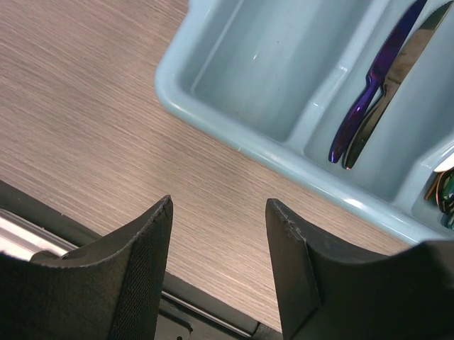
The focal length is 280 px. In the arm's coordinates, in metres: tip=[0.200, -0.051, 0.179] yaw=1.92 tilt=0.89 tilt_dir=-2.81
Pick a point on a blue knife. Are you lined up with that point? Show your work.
Blue knife: at (369, 88)
Spot straight below the gripper: (219, 189)
Error right in the picture ≈ 0.166 m
Error up in the picture ≈ 0.112 m
Picture right, in the arm's axes = (cos(yaw), sin(yaw)) = (cos(1.92), sin(1.92)) = (-0.342, 0.940)
Picture up, in the arm's axes = (-sin(yaw), cos(yaw)) = (-0.940, -0.342)
Move = error right × picture right + error up × picture up = 0.166 × (-0.342, 0.940) + 0.112 × (-0.940, -0.342) = (-0.162, 0.118) m
Goal = tip + move = (0.200, -0.051) + (-0.162, 0.118) = (0.038, 0.067) m
Distance to move = √((-0.162)² + 0.118²) = 0.200 m
Lined up (within 0.02 m)? 0.200 ≥ 0.02, so no
